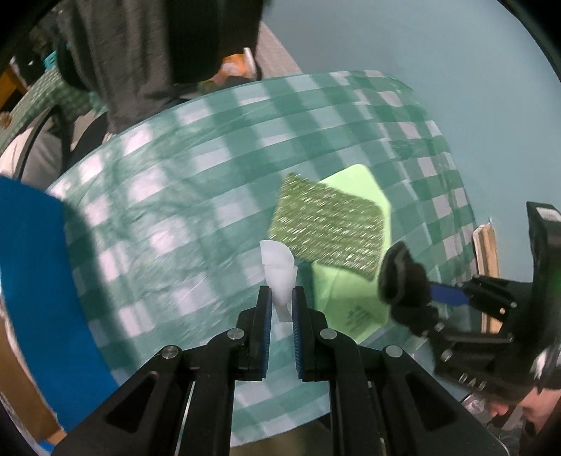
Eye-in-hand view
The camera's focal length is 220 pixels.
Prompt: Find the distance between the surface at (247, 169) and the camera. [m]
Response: 0.198 metres

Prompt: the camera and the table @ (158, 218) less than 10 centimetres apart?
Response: no

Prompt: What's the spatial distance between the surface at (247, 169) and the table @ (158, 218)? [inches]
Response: 3.9 inches

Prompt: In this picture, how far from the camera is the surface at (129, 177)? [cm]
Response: 17.6 centimetres

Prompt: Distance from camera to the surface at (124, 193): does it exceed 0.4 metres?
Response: no

